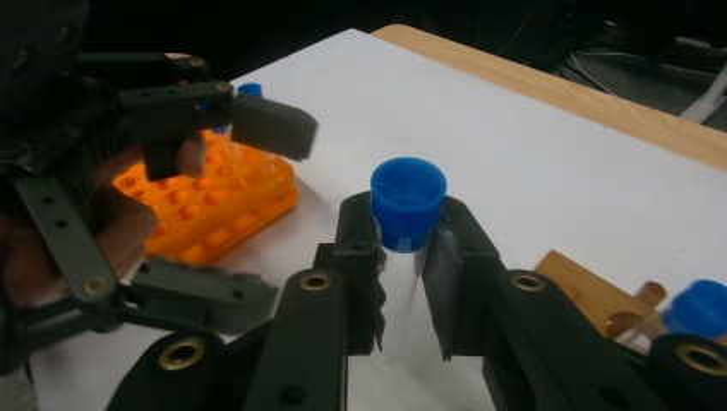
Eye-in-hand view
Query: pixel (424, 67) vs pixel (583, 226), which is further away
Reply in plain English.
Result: That's pixel (424, 67).
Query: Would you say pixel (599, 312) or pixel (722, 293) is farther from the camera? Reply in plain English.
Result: Pixel (599, 312), by depth.
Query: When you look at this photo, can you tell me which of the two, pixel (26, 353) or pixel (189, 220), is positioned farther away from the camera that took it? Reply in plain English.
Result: pixel (189, 220)
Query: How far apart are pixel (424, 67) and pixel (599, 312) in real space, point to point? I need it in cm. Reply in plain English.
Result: roughly 40.2 centimetres
